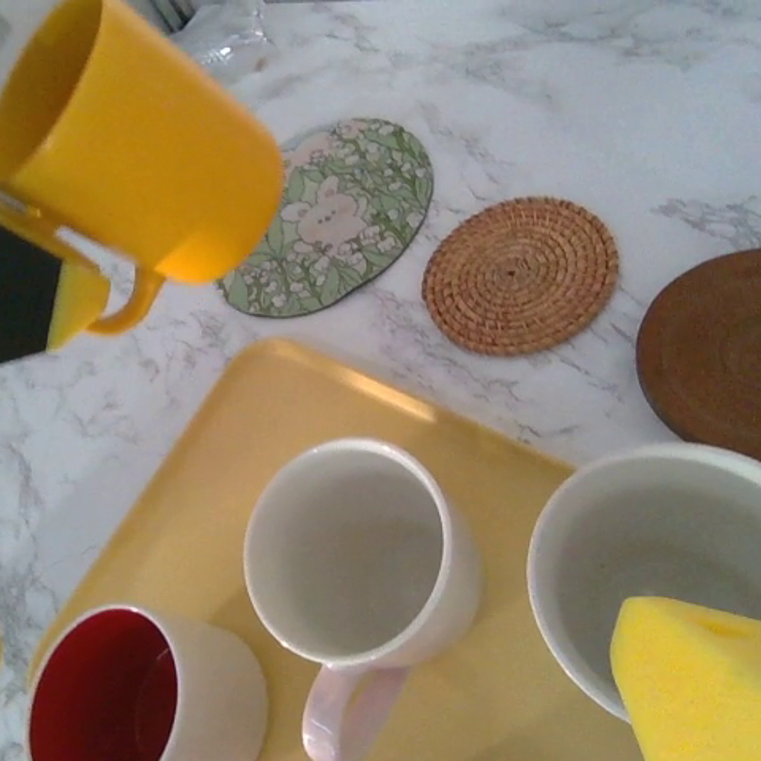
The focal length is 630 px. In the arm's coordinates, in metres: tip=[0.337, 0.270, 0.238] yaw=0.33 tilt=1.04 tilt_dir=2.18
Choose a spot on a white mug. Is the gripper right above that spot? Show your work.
White mug: at (357, 563)
Spot straight below the gripper: (525, 717)
Offset right in the picture: about -0.063 m
Offset up in the picture: about 0.066 m
Picture right, in the arm's axes = (cos(yaw), sin(yaw)) = (cos(0.33), sin(0.33)) = (0.946, 0.324)
Picture up, in the arm's axes = (-sin(yaw), cos(yaw)) = (-0.324, 0.946)
Move = offset right * picture right + offset up * picture up = -0.063 * (0.946, 0.324) + 0.066 * (-0.324, 0.946) = (-0.081, 0.042) m
New position = tip + move = (0.337, 0.270) + (-0.081, 0.042) = (0.256, 0.312) m
Distance to move = sqrt((-0.081)^2 + 0.042^2) = 0.091 m
Lined up (within 0.02 m)? 0.091 >= 0.02, so no
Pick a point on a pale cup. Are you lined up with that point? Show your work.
Pale cup: at (658, 555)
Spot straight below the gripper: (525, 717)
Offset right in the picture: about 0.065 m
Offset up in the picture: about 0.057 m
Picture right, in the arm's axes = (cos(yaw), sin(yaw)) = (cos(0.33), sin(0.33)) = (0.946, 0.324)
Picture up, in the arm's axes = (-sin(yaw), cos(yaw)) = (-0.324, 0.946)
Move = offset right * picture right + offset up * picture up = 0.065 * (0.946, 0.324) + 0.057 * (-0.324, 0.946) = (0.043, 0.075) m
New position = tip + move = (0.337, 0.270) + (0.043, 0.075) = (0.380, 0.345) m
Distance to move = sqrt(0.043^2 + 0.075^2) = 0.086 m
Lined up (within 0.02 m)? 0.086 >= 0.02, so no
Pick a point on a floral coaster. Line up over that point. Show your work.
Floral coaster: at (341, 206)
Spot straight below the gripper: (525, 717)
Offset right in the picture: about -0.070 m
Offset up in the picture: about 0.326 m
Picture right, in the arm's axes = (cos(yaw), sin(yaw)) = (cos(0.33), sin(0.33)) = (0.946, 0.324)
Picture up, in the arm's axes = (-sin(yaw), cos(yaw)) = (-0.324, 0.946)
Move = offset right * picture right + offset up * picture up = -0.070 * (0.946, 0.324) + 0.326 * (-0.324, 0.946) = (-0.172, 0.286) m
New position = tip + move = (0.337, 0.270) + (-0.172, 0.286) = (0.165, 0.556) m
Distance to move = sqrt((-0.172)^2 + 0.286^2) = 0.334 m
Already lined up (within 0.02 m)? 0.334 >= 0.02, so no
